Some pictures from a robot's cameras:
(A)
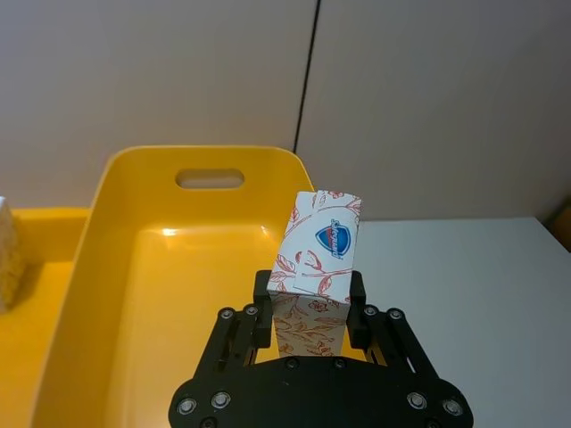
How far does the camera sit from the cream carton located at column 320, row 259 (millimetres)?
155

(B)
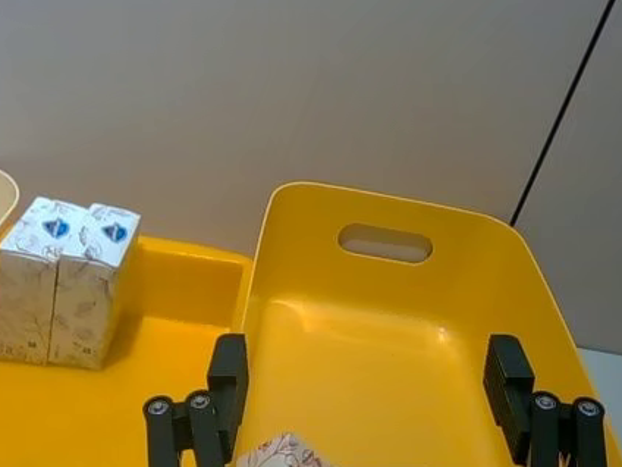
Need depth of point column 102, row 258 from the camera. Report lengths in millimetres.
358

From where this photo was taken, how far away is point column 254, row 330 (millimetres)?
462

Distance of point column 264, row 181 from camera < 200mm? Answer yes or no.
No

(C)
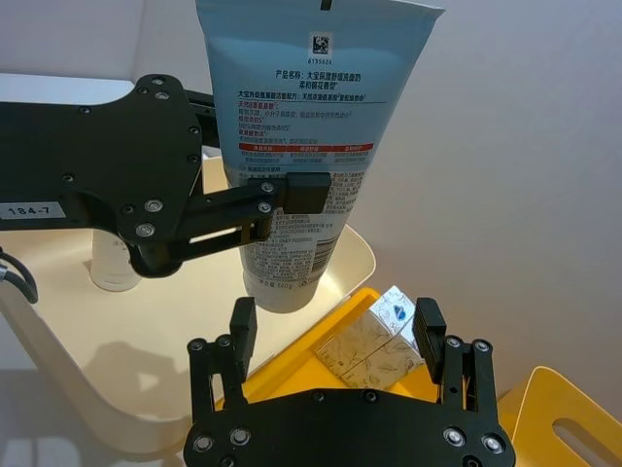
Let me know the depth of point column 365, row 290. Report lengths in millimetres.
432

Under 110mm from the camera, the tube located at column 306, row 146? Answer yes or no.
No

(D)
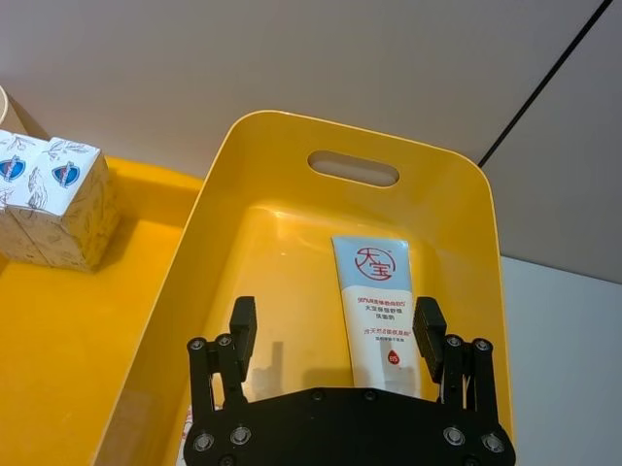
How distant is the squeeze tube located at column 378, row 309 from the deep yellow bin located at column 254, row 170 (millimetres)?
165

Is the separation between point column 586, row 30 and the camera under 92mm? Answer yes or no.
No

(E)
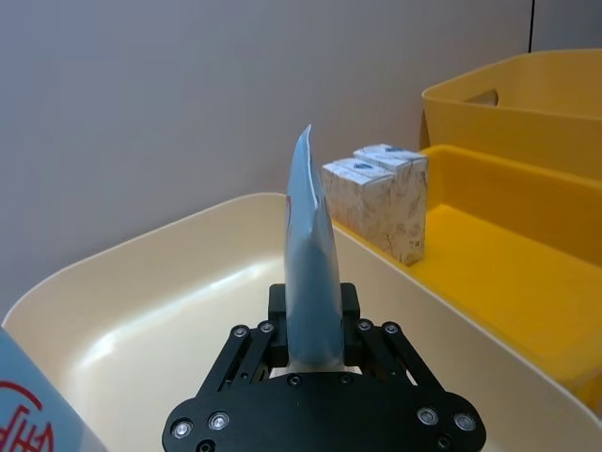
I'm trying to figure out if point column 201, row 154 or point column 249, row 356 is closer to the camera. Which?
point column 249, row 356

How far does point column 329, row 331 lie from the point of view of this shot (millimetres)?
144

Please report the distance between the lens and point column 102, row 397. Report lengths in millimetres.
288

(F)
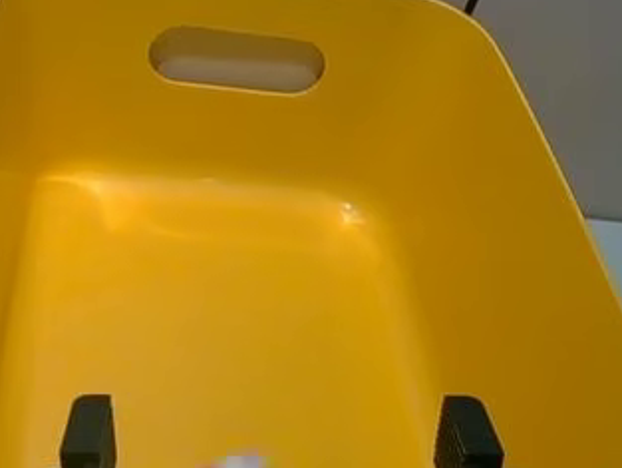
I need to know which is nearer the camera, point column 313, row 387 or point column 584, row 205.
point column 313, row 387

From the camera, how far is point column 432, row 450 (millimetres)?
335

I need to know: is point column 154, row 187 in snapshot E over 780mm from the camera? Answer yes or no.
No

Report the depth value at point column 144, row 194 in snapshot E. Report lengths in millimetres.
336

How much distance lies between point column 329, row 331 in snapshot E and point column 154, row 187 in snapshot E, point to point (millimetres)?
254

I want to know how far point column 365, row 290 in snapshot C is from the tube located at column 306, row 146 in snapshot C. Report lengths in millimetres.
311

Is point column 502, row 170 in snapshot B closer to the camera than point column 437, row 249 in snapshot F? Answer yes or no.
No

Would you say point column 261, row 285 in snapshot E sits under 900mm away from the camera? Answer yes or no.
Yes

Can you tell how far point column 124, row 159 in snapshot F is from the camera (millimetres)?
384

